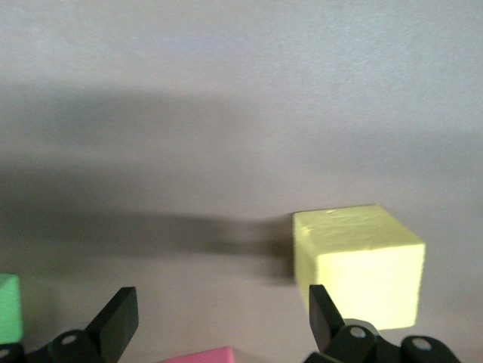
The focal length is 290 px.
| fingertip plane to the yellow-green block at <356, 251> (centimetres) | 1 |
| fingertip distance (the green block at <13, 308>) (centimetres) | 19 |
| sideways and up-down fingertip shift to the yellow-green block at <356, 251> (centimetres) | right 8, up 2 |
